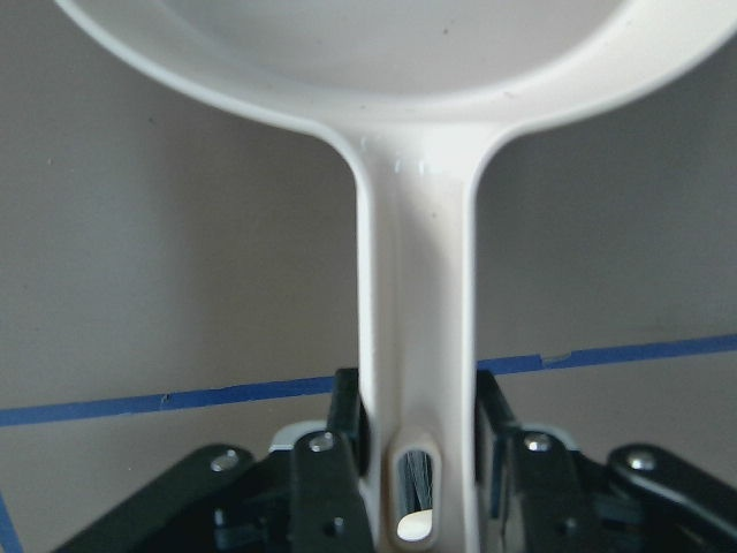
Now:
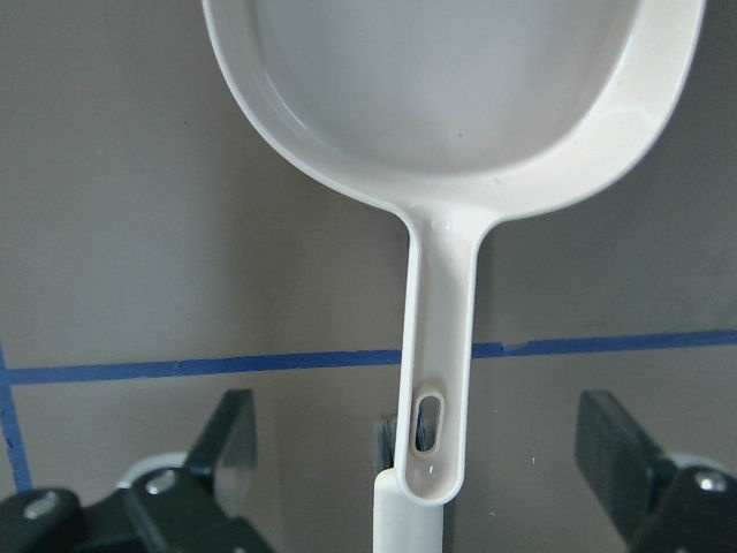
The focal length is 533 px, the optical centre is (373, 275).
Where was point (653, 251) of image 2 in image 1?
[719, 240]
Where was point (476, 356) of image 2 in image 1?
[509, 371]
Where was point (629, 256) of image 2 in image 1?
[690, 247]
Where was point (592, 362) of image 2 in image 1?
[645, 371]
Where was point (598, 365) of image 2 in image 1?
[652, 375]
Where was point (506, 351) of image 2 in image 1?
[544, 364]
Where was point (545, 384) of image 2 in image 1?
[590, 398]
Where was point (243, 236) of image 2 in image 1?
[229, 248]
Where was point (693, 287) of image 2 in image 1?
out of view
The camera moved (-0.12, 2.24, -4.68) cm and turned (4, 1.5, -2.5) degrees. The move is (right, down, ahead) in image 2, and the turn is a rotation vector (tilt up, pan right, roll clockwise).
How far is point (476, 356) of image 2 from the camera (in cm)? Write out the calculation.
Same point in image 1: (509, 371)
Lens distortion: small
Without the rotation = (509, 371) rotated by (-4, -1.5, 2.5) degrees = (491, 415)
Shift in y = 415 - 356 = 59 px
Pixels from centre = 415 - 275 = 140 px
Depth = (focal length · move down - pixels from centre · move ahead) / shift = (533 · 2.24 - 140 · (-4.68)) / 59 = (1193.92 - (-655.2)) / 59 = 1849.12 / 59 = 31.3 cm
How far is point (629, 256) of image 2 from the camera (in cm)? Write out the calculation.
Same point in image 1: (690, 247)
Lens distortion: small
Without the rotation = (690, 247) rotated by (-4, -1.5, 2.5) degrees = (671, 298)
Shift in x = 671 - 629 = 42 px
Pixels from centre = 671 - 373 = 298 px
Depth = (focal length · move right - pixels from centre · move ahead) / shift = (533 · (-0.12) - 298 · (-4.68)) / 42 = (-63.96 - (-1394.64)) / 42 = 1330.68 / 42 = 31.7 cm
